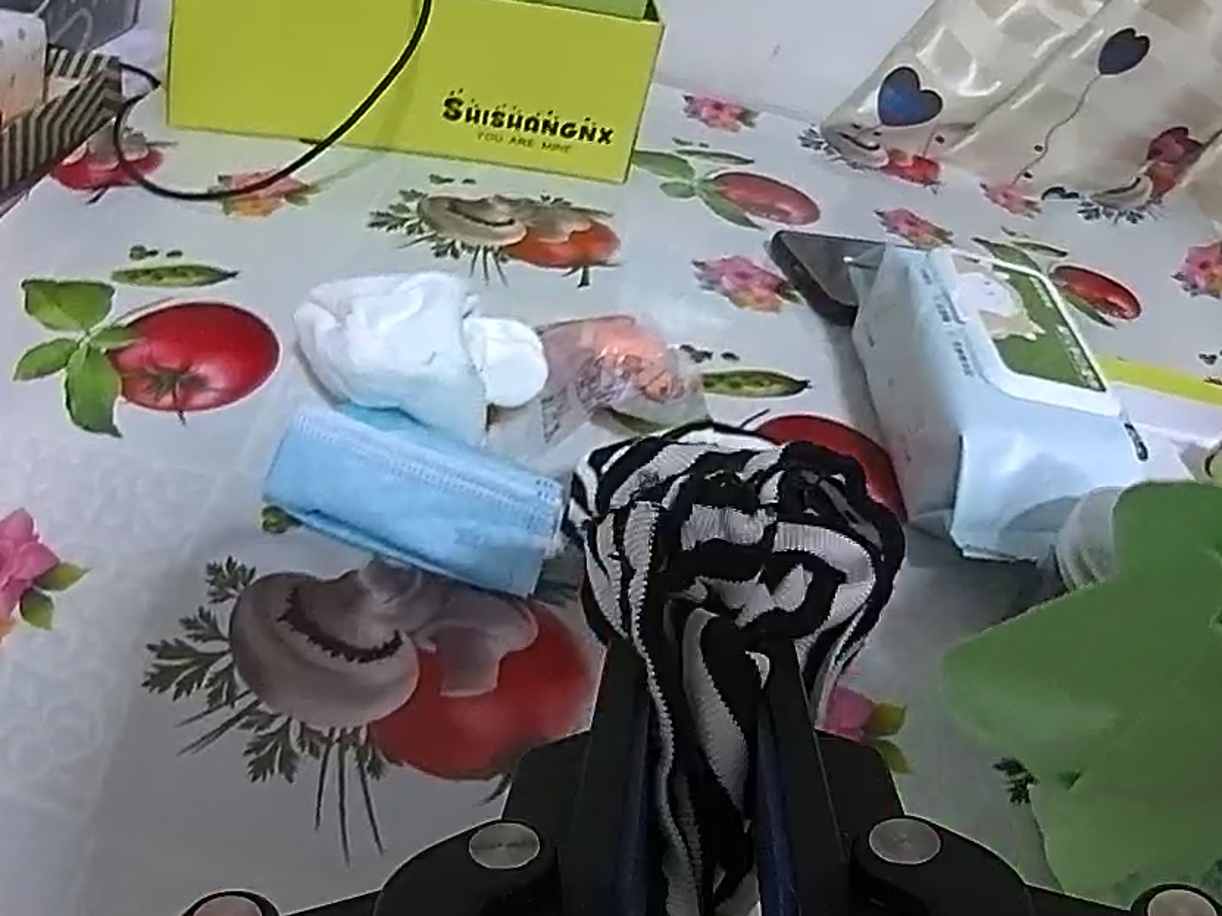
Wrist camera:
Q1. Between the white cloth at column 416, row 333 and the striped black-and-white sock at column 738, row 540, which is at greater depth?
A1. the white cloth

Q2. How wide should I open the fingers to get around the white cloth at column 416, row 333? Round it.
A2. about 5 cm

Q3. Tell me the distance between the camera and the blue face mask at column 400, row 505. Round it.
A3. about 25 cm

